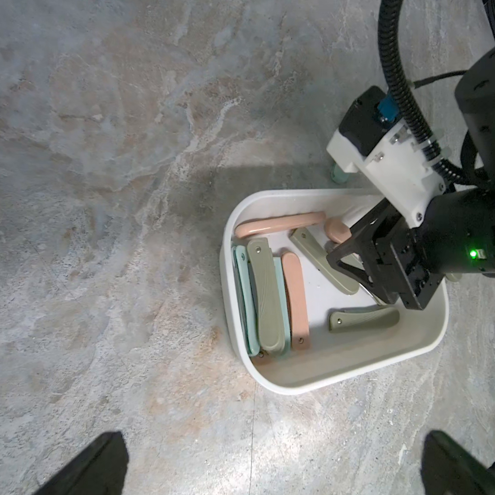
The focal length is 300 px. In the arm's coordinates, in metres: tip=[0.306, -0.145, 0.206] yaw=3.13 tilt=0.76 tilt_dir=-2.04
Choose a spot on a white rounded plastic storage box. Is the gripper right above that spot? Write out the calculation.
White rounded plastic storage box: at (334, 375)
Spot straight below the gripper: (186, 376)
Gap right in the image ≈ 0.116 m
Gap up in the image ≈ 0.001 m
Image right, in the arm's axes = (cos(yaw), sin(yaw)) = (cos(3.13), sin(3.13)) = (-1.000, 0.012)
Image up, in the arm's axes = (-sin(yaw), cos(yaw)) = (-0.012, -1.000)
Move = gap right × image right + gap up × image up = 0.116 × (-1.000, 0.012) + 0.001 × (-0.012, -1.000) = (-0.116, 0.000) m
Target = tip + move = (0.306, -0.145) + (-0.116, 0.000) = (0.190, -0.145) m
Distance to move = √((-0.116)² + 0.000²) = 0.116 m
Lined up (within 0.02 m)? 0.116 ≥ 0.02, so no
